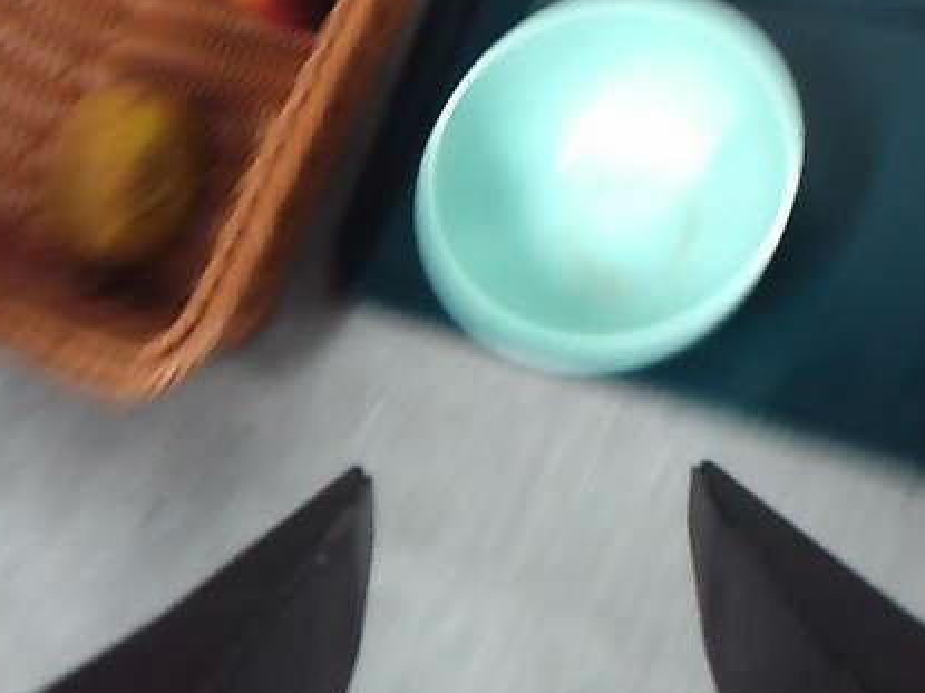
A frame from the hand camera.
### Is less or more of the bowl located at (609, 172) found on the photo's right half than on its left half?
more

### Coming at the golden fruit from the side opposite the gripper: is that from the right or left in the image?
left

### If the image gets a direction arrow showing which way the gripper must move to reach the golden fruit, does it point right or left?
left

